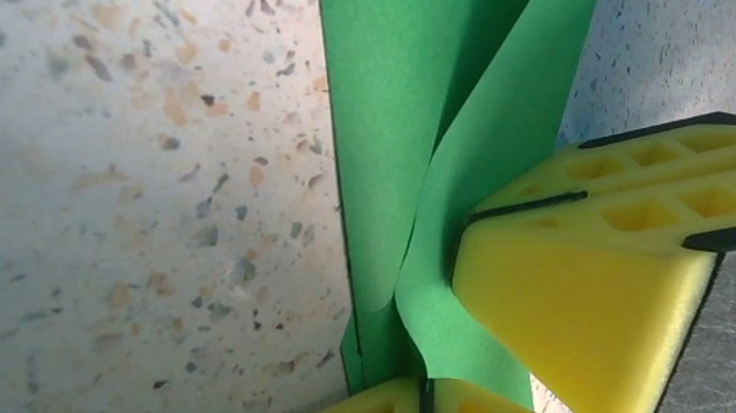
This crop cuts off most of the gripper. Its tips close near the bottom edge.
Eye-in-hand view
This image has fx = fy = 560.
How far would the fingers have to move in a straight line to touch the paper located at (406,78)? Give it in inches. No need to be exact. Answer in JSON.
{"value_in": 2}

